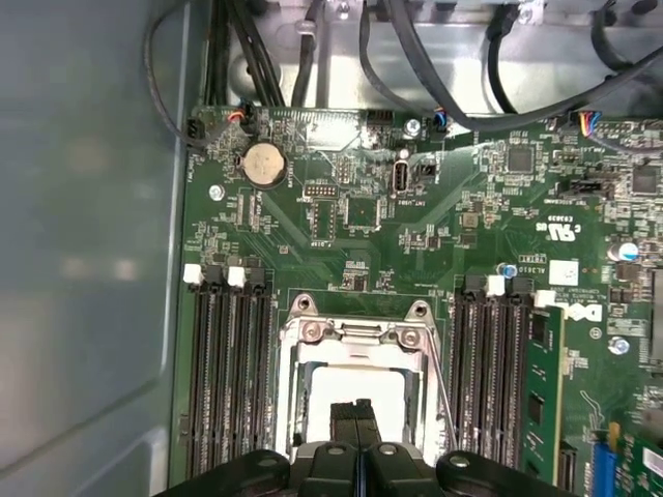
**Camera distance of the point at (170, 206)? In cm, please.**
19.5

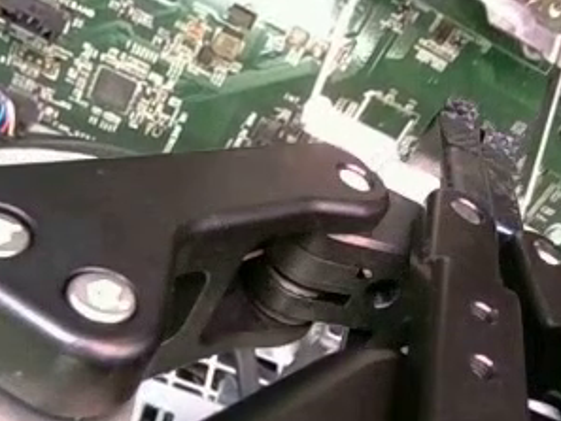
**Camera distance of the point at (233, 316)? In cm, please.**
10.9

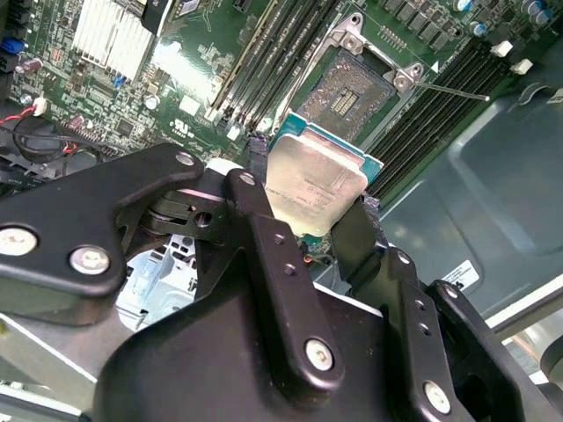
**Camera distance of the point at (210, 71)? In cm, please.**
25.1

